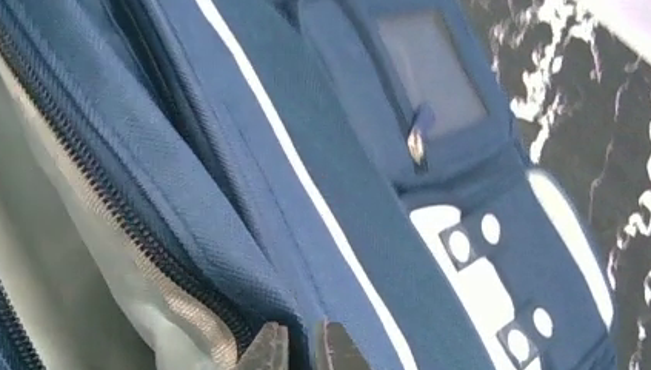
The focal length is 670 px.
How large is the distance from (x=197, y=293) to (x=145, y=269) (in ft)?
0.052

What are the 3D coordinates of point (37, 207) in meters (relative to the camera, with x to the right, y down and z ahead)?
(-0.075, 0.006, 0.172)

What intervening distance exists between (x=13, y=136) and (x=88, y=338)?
5.6 centimetres

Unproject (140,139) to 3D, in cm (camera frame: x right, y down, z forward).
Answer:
(-4.1, -1.0, 14.8)

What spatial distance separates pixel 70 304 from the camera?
168mm

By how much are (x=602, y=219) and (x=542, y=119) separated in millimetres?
94

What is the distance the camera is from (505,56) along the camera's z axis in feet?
1.847

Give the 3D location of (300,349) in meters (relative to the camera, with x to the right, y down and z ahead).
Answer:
(-0.005, 0.032, 0.129)

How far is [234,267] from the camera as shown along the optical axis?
0.137 m

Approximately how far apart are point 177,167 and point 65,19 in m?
0.046

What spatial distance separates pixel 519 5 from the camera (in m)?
0.593

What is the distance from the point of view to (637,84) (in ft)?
2.032

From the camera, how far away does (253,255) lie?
142mm

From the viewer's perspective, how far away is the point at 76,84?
15.1 centimetres

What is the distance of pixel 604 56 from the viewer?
61.5 centimetres

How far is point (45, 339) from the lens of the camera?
162 mm

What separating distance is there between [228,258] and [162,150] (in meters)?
0.030
